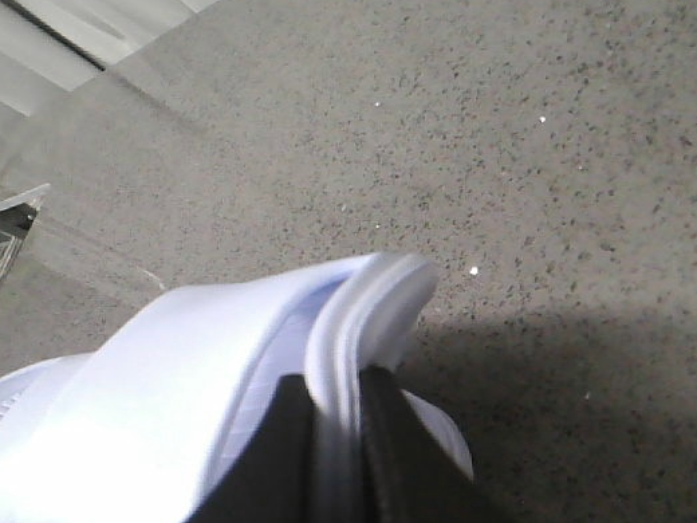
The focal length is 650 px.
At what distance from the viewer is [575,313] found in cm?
25.2

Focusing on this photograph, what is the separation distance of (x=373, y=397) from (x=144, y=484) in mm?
69

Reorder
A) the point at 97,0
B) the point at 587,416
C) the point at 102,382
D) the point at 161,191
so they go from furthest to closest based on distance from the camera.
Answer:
the point at 97,0 > the point at 161,191 > the point at 587,416 > the point at 102,382

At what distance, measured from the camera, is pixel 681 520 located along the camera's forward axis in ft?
0.66

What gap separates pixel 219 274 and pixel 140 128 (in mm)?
304

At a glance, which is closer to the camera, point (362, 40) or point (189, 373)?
point (189, 373)

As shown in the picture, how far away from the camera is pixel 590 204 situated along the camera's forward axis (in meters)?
0.27

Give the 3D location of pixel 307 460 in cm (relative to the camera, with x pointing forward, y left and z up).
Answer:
(8.4, 0.5, -2.5)

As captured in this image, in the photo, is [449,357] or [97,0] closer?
[449,357]

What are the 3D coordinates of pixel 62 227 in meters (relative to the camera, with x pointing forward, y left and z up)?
(0.701, 0.307, 0.037)

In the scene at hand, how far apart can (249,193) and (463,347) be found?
23.4 centimetres

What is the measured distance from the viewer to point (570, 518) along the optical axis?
22.1cm

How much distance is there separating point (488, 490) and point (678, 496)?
65mm

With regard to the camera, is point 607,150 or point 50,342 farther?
point 50,342

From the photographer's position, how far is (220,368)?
0.14 meters

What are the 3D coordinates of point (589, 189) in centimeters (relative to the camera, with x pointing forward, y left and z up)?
(27.3, -9.9, 3.0)

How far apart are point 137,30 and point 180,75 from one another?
5.73 inches

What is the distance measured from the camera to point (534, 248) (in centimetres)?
27.9

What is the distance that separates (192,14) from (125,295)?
13.96 inches

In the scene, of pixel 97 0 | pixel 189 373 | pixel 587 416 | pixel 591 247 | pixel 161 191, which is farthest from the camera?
pixel 97 0

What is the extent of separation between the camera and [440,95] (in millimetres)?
367

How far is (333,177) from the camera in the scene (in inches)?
15.80

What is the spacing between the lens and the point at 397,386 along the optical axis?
10.5 centimetres
